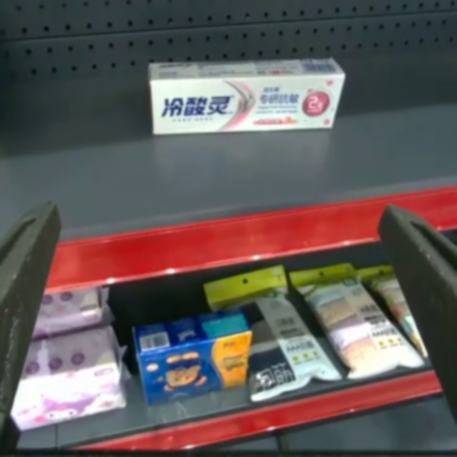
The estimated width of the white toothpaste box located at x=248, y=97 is 7 cm.
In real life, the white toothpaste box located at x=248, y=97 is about 19 cm long.
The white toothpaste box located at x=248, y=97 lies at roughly 41 cm from the camera.
